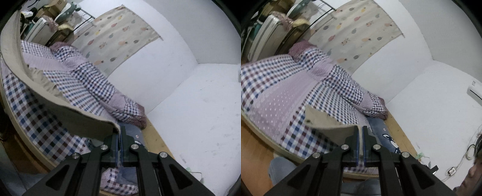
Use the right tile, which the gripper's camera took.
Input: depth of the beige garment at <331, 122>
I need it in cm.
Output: 70.6 cm.
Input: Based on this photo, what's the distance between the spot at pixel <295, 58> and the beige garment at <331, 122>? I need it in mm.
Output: 868 mm.
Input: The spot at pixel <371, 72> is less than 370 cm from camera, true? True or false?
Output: True.
